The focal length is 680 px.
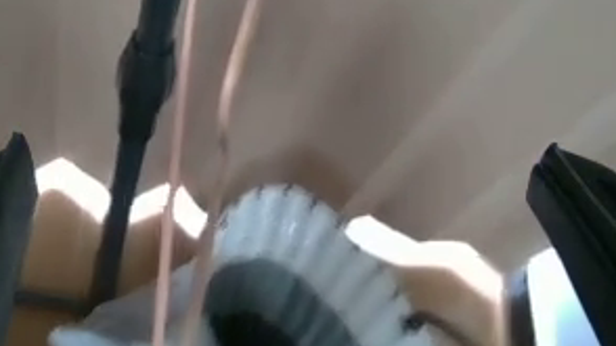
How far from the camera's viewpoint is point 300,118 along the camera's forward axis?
96.8 cm

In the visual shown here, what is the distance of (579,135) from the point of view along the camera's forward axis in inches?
37.19

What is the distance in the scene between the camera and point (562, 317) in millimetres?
1130

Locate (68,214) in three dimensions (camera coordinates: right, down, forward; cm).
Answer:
(-38.5, 6.8, 106.8)

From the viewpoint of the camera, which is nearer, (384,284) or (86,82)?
(384,284)

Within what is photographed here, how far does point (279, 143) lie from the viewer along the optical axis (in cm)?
101.3

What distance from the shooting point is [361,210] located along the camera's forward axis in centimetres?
112.3

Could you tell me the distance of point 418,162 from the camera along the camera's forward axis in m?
1.030

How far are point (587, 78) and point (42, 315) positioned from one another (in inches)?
31.87

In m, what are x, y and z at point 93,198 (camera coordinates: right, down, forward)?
(-0.345, 0.041, 1.075)

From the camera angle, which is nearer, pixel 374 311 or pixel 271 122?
pixel 374 311

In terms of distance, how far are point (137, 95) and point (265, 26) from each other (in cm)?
45.6

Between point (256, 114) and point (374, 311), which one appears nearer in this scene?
point (374, 311)

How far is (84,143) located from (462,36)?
57.7 cm

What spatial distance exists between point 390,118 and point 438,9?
0.197 m

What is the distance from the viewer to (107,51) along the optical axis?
845 mm

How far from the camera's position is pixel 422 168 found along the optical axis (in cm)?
103.7

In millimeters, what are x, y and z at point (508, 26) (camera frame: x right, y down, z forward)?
(226, -165, 809)

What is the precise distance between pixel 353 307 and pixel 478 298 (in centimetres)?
50.2

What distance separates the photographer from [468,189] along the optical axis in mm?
1052

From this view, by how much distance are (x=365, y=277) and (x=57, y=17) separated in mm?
466
